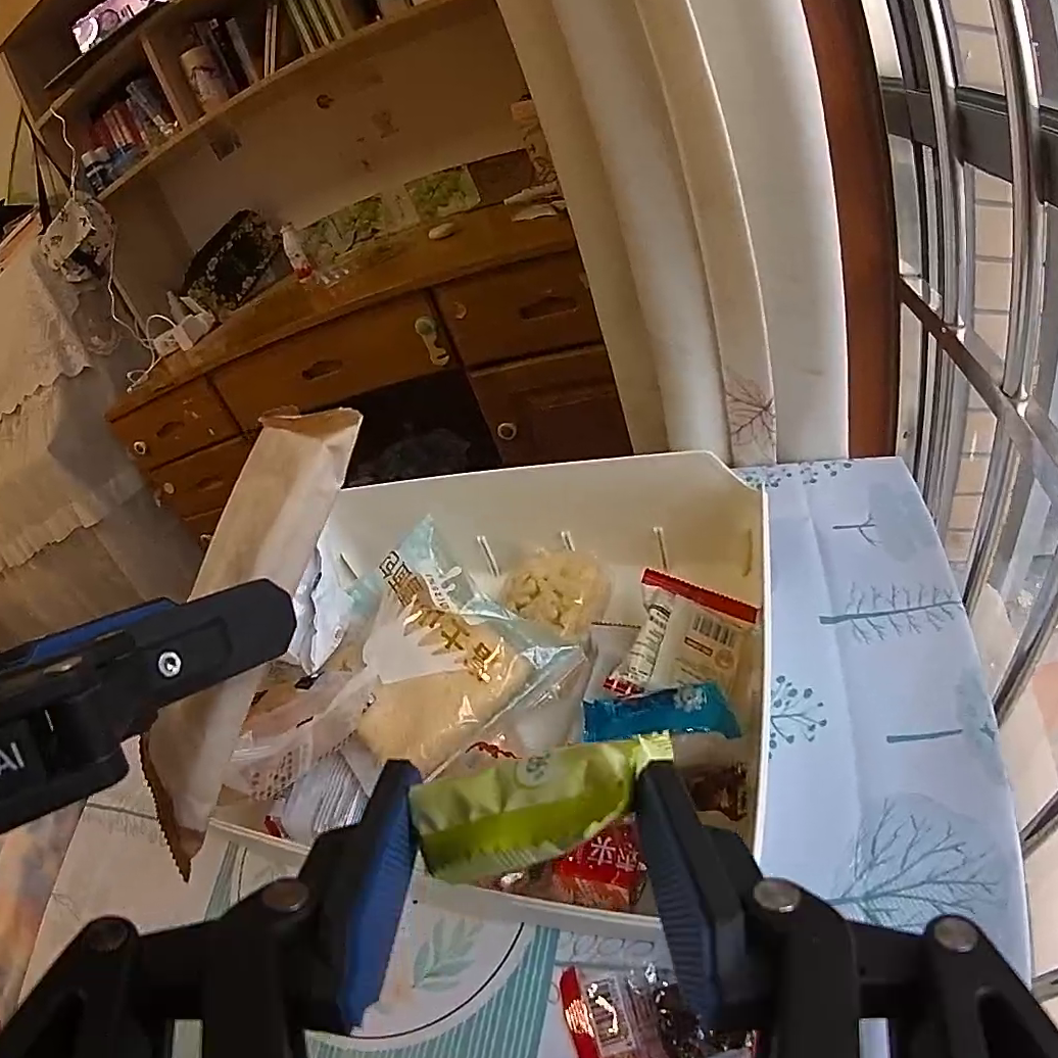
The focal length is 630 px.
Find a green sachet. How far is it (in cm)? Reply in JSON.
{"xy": [517, 814], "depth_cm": 11.0}
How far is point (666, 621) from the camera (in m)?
0.326
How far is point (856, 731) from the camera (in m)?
0.289
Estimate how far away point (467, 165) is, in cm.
114.3
